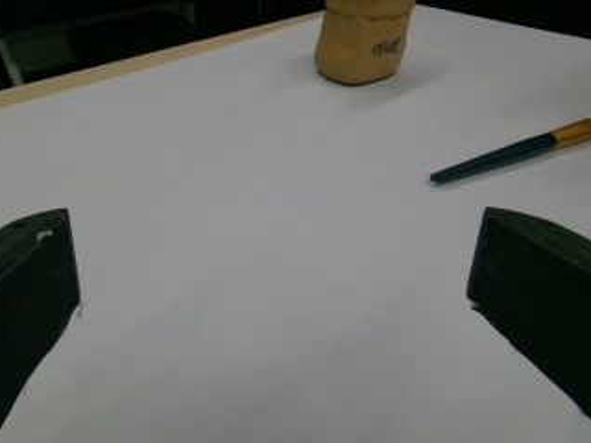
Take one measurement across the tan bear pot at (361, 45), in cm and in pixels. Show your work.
Actual size ~ 7.8 cm
Edge pixels: (318, 42), (405, 42)
Size in the image = 405 - 318 = 87 px
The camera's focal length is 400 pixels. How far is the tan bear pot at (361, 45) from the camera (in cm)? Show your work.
Depth = focal length * actual size / size in the image = 400 * 7.8 / 87 = 35.9 cm
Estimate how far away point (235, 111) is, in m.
0.34
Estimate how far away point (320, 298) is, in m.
0.19
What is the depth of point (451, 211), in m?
0.24
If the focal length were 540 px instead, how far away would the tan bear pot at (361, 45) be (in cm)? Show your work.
Depth = focal length * actual size / size in the image = 540 * 7.8 / 87 = 48.4 cm
